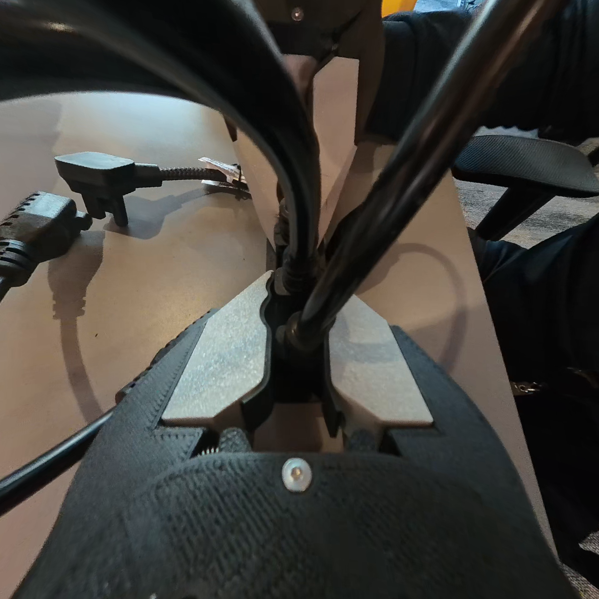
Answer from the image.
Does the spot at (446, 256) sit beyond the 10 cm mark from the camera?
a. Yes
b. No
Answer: a
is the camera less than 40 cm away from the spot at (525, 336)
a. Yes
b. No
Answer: a
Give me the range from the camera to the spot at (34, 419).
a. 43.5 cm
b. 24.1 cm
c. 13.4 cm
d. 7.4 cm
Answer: c
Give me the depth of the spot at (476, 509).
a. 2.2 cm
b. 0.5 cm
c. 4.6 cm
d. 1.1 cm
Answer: c
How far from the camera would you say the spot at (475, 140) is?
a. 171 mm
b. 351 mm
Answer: b
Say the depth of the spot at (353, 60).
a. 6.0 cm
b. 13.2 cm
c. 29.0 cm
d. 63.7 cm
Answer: b
